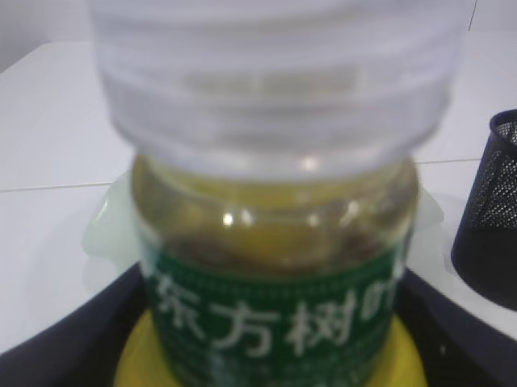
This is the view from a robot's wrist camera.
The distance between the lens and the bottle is 43.1 cm.
